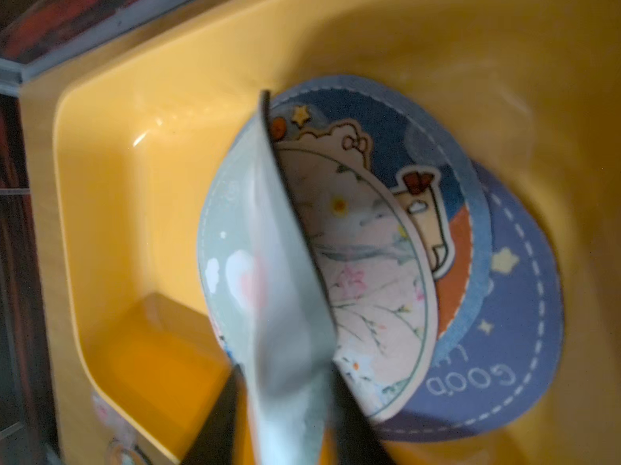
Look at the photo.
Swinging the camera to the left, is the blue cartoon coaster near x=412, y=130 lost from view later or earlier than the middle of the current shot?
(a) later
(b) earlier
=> (b) earlier
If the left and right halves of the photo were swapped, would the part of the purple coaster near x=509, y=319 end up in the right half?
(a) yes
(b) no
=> (b) no
